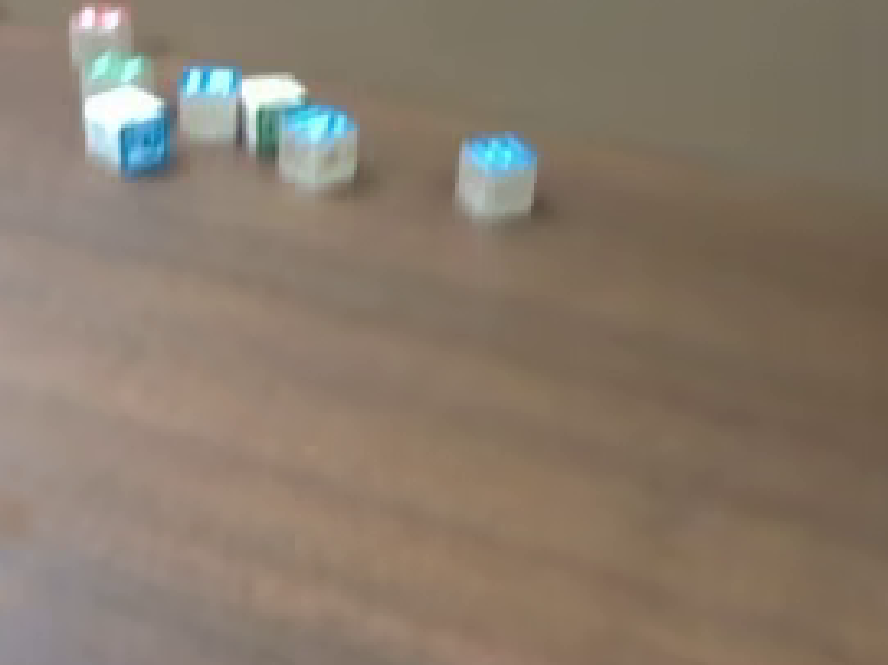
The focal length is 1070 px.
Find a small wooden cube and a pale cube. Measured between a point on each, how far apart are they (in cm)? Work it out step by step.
Small wooden cube: pixel (122, 113), depth ≈ 54.0 cm
Pale cube: pixel (493, 191), depth ≈ 53.6 cm
Gap in the image plane ≈ 19.3 cm
Depth gap = 54.0 − 53.6 = 0.4 cm
Straight-line distance = √(gap in the image plane² + depth gap²) = √(19.3² + 0.4²) = 19.3 cm
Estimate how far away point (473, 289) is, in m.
0.477
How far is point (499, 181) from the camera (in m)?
0.534
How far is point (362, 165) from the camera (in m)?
0.577
